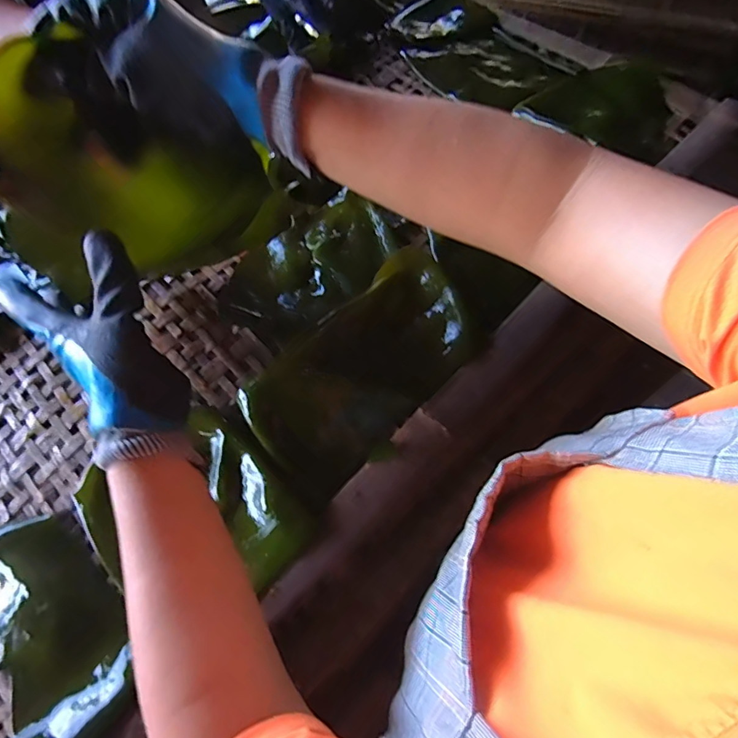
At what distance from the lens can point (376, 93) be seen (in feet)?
0.944

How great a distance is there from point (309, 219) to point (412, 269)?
14.3 cm

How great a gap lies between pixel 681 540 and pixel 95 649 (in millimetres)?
427

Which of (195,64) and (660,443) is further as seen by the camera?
(195,64)

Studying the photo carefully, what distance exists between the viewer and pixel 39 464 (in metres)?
0.452

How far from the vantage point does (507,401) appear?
48.3cm

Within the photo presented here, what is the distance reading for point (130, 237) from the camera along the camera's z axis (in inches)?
14.57

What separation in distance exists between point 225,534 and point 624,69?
725mm

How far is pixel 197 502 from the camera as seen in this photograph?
312 mm

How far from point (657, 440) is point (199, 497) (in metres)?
0.274

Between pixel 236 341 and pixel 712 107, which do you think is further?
pixel 712 107

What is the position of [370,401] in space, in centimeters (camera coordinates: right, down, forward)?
(0.1, 3.1, 44.6)

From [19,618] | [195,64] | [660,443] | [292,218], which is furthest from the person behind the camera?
[292,218]

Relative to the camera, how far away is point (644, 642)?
0.180 metres

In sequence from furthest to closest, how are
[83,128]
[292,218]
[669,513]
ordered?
1. [292,218]
2. [83,128]
3. [669,513]

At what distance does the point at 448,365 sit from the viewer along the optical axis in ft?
1.560

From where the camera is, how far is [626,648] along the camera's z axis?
184 millimetres

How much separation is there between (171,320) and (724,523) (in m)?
0.479

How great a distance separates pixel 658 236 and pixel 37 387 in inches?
21.47

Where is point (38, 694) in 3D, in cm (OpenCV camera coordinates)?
(-26.1, 25.8, 36.9)

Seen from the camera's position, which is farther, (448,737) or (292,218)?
(292,218)

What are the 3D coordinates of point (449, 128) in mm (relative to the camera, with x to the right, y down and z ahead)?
(47, -141, 280)

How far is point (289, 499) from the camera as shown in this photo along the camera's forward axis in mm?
411
